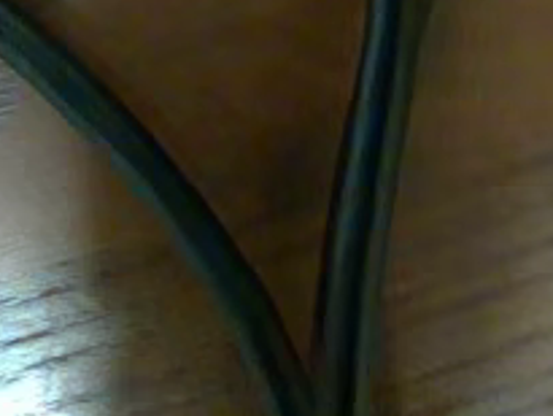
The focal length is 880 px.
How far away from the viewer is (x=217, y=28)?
8.7 cm

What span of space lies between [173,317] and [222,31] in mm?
31

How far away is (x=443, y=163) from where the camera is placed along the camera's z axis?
0.300 ft

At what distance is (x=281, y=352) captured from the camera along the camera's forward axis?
0.306 ft

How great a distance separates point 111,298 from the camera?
9.6 cm

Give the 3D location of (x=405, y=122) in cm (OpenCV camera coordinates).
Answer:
(1.3, -0.9, 8.9)

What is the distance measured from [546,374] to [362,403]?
0.022m

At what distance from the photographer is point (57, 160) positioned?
92 mm

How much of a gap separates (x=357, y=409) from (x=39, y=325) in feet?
0.118

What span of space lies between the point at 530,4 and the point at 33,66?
4.9 centimetres

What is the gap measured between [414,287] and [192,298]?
0.079ft

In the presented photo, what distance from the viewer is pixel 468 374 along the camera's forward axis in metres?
0.098

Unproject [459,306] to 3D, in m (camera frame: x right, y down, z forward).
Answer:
(0.020, 0.011, 0.096)

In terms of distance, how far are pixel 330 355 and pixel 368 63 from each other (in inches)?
1.21

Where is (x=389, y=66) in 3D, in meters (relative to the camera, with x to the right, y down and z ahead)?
(0.011, -0.014, 0.086)

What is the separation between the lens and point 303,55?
8.8 centimetres

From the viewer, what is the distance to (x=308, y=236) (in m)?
0.093

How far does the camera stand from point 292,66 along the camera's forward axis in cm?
8.8
